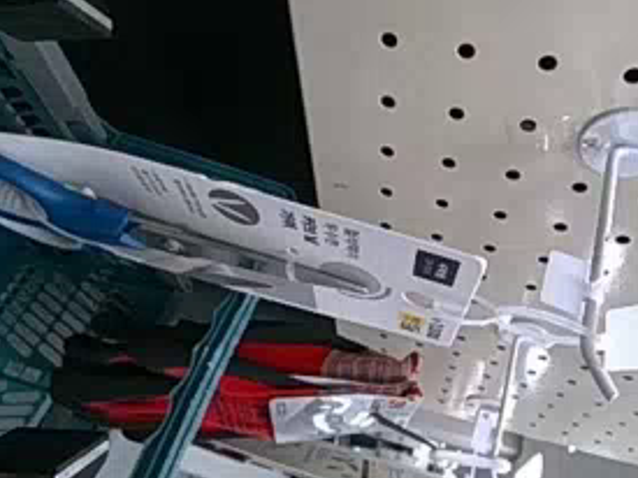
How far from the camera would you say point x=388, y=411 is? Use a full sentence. The range from the camera to point x=388, y=411 is 11.8 inches.
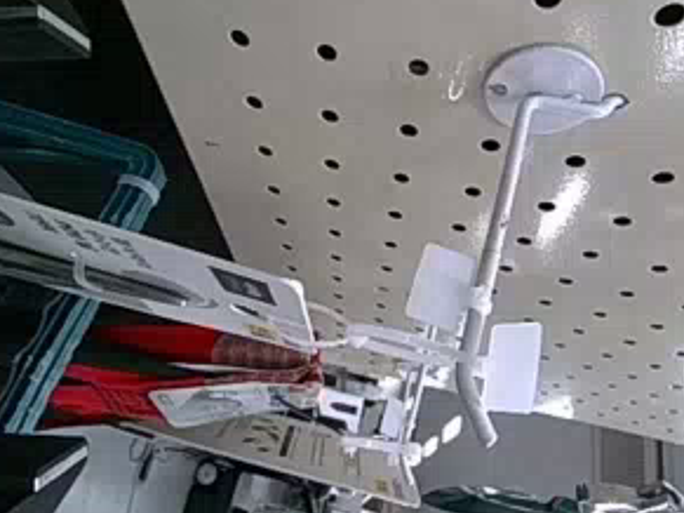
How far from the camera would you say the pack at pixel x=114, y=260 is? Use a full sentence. The range from the camera to the pack at pixel x=114, y=260 is 4.5 inches.
